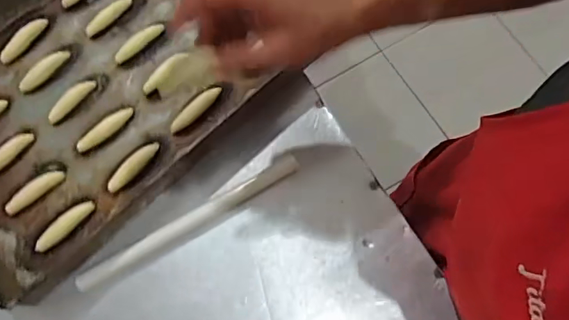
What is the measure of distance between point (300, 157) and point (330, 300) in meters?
0.171

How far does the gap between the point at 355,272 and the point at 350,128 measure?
2.953 ft

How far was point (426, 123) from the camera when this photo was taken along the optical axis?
4.701 feet

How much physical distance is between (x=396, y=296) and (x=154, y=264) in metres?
0.276

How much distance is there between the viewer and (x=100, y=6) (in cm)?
65.2

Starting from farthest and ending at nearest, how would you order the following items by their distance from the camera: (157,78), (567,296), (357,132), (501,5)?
(357,132) → (157,78) → (501,5) → (567,296)

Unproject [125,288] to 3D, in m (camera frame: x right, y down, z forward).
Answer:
(-0.178, 0.145, 0.538)

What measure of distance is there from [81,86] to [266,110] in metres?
0.238

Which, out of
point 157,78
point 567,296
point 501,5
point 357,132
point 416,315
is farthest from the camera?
point 357,132

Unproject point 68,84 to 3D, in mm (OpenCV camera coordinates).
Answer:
(-280, -99, 623)

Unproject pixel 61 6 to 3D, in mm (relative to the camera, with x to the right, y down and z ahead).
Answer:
(-304, -210, 653)

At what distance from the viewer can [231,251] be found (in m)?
0.553

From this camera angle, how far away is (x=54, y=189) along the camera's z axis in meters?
0.580

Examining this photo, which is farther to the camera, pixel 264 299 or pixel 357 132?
pixel 357 132

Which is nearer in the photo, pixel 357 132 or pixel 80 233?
pixel 80 233

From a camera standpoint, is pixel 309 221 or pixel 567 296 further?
pixel 309 221

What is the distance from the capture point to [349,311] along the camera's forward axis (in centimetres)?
53.6

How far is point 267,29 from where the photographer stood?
416 mm

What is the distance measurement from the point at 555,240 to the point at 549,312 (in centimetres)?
4.6

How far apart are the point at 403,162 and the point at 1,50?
1104mm

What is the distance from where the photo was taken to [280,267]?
55.0 centimetres

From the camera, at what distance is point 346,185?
1.895ft

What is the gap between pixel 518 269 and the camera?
1.020ft
